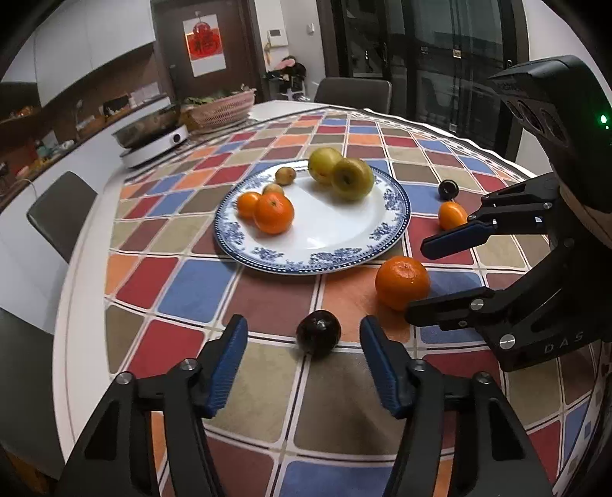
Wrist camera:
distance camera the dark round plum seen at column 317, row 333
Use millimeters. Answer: Its depth is about 136 millimeters.
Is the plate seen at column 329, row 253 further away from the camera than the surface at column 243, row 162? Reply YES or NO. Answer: NO
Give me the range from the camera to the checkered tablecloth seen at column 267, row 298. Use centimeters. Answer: It's about 18.5 centimeters away.
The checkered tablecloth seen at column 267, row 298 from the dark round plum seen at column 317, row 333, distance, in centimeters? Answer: It's about 6.3 centimeters.
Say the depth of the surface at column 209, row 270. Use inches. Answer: That's 8.4 inches.
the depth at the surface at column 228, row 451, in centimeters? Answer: Roughly 10.4 centimeters from the viewpoint.
